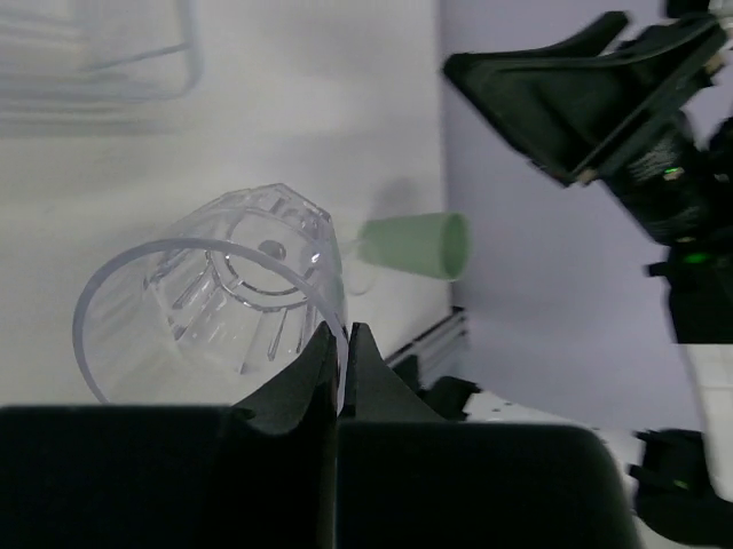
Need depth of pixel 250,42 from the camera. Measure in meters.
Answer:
0.444 m
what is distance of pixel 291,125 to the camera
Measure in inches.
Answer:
19.5 in
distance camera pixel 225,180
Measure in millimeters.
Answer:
434 mm
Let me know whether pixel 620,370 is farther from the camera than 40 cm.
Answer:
yes
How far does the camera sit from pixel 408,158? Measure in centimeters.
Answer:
68.6 cm
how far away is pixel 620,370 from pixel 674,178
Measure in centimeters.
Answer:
56.9 cm
